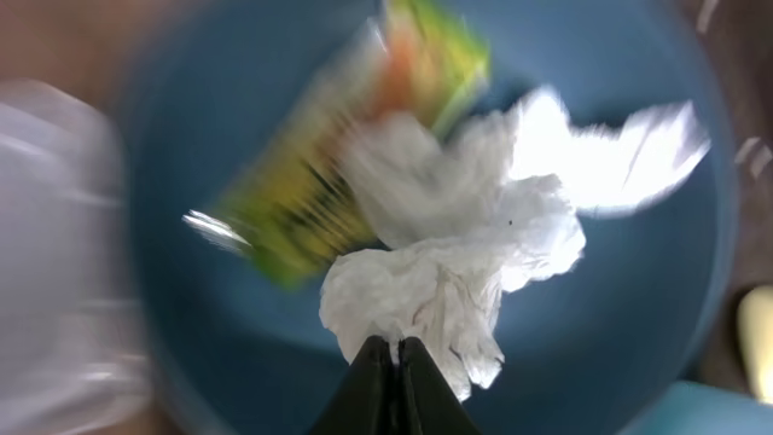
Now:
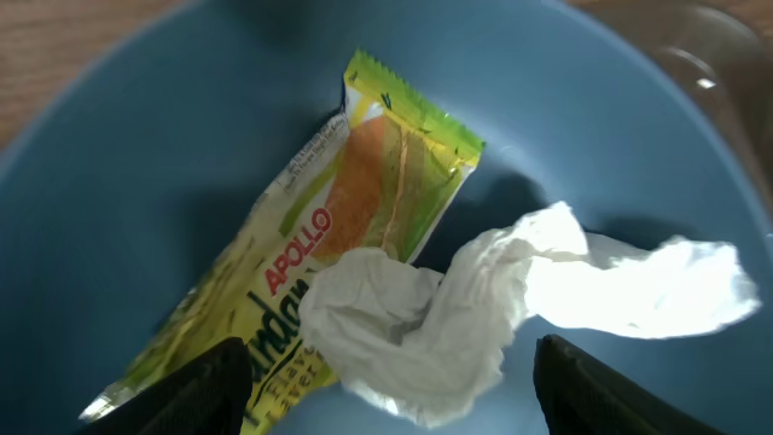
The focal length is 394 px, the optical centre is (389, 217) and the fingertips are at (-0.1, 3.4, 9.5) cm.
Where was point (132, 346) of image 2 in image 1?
[225, 177]
